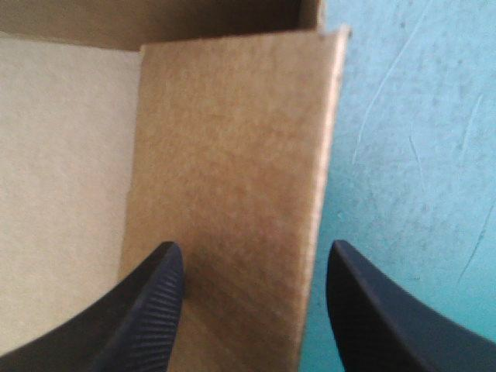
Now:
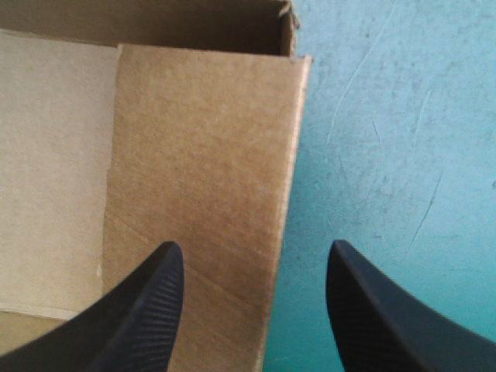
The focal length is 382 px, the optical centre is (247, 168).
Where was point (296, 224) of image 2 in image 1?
[312, 264]
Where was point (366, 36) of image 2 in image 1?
[402, 25]
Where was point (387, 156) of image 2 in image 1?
[427, 178]
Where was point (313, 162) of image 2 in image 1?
[334, 187]
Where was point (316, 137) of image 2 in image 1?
[337, 156]
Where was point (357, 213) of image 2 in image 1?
[389, 250]
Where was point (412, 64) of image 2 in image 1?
[459, 62]
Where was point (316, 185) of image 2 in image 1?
[337, 216]
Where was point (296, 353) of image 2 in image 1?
out of view
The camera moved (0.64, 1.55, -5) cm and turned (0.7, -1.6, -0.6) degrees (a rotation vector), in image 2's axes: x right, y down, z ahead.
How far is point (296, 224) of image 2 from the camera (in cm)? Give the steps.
Same point in image 1: (312, 264)
Lens distortion: small
Corrected for the turn = (312, 264) rotated by (-0.7, 1.6, 0.6) degrees = (322, 270)
Parallax in y = 270 - 224 = 46 px
Pixels from centre = 270 - 168 = 102 px
Depth = (focal length * move down - pixels from centre * move ahead) / parallax = (382 * 1.55 - 102 * (-5)) / 46 = (592.1 - (-510)) / 46 = 1102.1 / 46 = 24.0 cm
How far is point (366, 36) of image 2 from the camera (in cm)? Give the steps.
Same point in image 1: (402, 25)
Lens distortion: small
Corrected for the turn = (402, 25) rotated by (-0.7, 1.6, 0.6) degrees = (415, 30)
Parallax in x = 415 - 366 = 49 px
Pixels from centre = 415 - 247 = 168 px
Depth = (focal length * move right - pixels from centre * move ahead) / parallax = (382 * 0.64 - 168 * (-5)) / 49 = (244.48 - (-840)) / 49 = 1084.48 / 49 = 22.1 cm
